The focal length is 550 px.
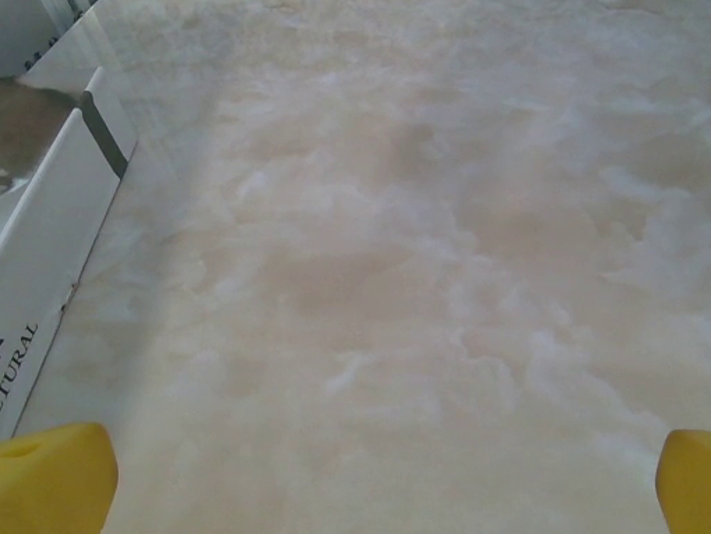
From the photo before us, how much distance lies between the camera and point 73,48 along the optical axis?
35.5 cm

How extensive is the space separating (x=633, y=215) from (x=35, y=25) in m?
0.443

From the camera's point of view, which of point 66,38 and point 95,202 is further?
point 66,38

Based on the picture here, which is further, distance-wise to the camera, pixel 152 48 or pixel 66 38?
pixel 66 38

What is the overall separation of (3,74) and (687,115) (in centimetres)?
43.5

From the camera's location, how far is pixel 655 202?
0.678 ft

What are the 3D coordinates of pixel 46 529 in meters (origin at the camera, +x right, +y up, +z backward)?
(-0.044, -0.037, -0.080)

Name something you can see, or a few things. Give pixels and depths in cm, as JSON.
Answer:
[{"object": "white-grey printed booklet", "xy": [14, 251], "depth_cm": 18.4}]

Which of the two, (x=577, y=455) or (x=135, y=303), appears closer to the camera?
(x=577, y=455)

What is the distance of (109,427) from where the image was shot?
0.577 feet

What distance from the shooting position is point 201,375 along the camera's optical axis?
18.4 centimetres

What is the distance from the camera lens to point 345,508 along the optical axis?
15.0 cm

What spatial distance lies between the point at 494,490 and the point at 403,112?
0.591ft

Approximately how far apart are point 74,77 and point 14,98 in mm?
26

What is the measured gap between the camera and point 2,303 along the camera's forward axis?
177mm

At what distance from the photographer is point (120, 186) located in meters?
0.255

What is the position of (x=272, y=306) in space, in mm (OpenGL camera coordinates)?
(-29, -14, -199)

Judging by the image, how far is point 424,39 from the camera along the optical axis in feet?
1.011
